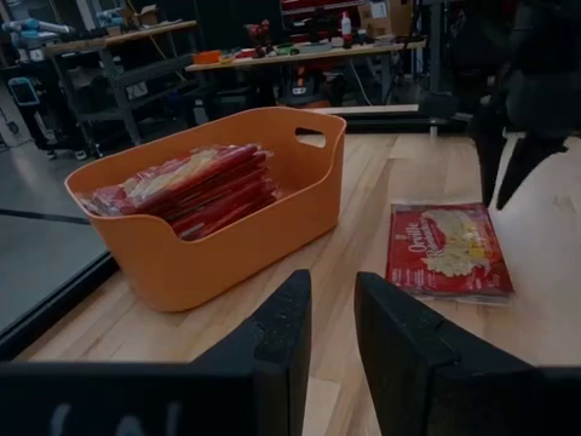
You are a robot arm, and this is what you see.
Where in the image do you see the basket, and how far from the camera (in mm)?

(214, 262), 362 mm

